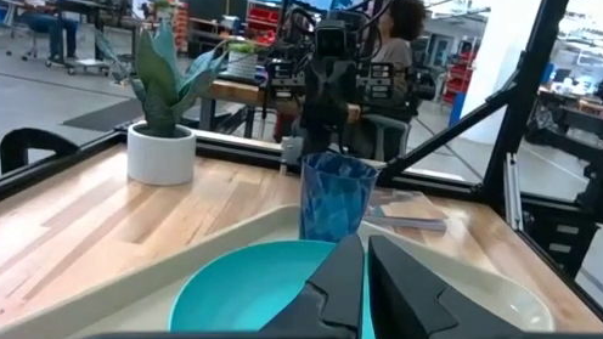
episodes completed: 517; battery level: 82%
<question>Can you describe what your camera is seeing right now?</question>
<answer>My dark gripper is over a turquoise plate on a cream tray, with a blue cup and a potted plant on a wooden table and a busy workshop behind.</answer>
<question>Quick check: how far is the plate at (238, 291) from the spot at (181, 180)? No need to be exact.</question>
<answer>about 31 cm</answer>
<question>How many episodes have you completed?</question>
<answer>517 episodes</answer>
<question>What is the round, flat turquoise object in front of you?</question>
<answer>It is a plate.</answer>
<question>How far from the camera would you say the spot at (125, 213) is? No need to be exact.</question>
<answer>about 51 cm</answer>
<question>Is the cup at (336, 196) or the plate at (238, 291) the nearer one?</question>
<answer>the plate</answer>
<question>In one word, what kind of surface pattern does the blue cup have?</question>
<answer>Geometric</answer>
